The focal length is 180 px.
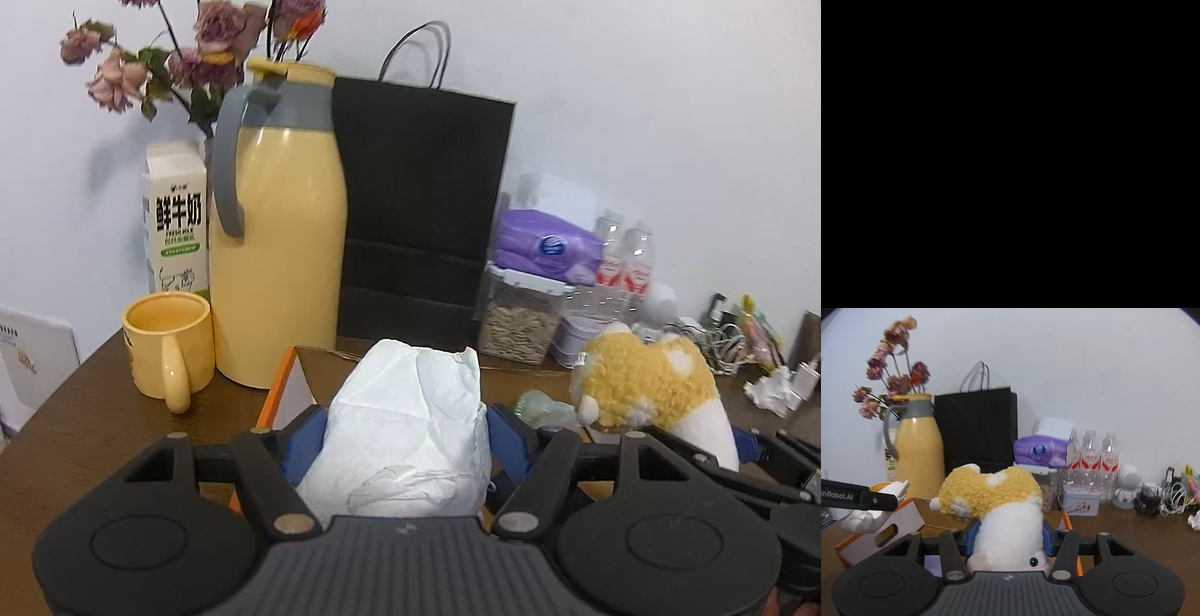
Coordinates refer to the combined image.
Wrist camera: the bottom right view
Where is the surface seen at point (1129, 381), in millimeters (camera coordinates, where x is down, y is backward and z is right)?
(-279, -459, 389)

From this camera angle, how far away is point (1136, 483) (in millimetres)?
454

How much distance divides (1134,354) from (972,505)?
0.685 meters

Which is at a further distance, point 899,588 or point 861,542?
point 861,542

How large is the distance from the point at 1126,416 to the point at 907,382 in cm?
67.0

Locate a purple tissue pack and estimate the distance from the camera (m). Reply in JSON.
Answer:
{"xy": [1040, 450], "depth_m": 0.424}

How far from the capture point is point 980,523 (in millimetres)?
121

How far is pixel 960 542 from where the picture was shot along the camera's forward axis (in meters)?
0.091

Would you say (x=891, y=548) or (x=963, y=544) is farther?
(x=963, y=544)

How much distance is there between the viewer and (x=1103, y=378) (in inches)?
18.90

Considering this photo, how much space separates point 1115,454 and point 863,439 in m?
1.133

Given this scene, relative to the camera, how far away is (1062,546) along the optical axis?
0.076m

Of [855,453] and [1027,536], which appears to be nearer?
[1027,536]

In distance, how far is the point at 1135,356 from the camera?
0.432 metres

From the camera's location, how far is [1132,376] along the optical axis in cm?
45.3

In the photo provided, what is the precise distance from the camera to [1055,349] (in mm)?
494

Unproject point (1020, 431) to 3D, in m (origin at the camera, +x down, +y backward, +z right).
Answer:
(-0.095, -0.567, 0.031)

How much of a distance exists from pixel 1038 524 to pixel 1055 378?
52.0 cm

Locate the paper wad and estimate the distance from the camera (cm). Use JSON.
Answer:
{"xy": [860, 518], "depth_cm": 13.2}
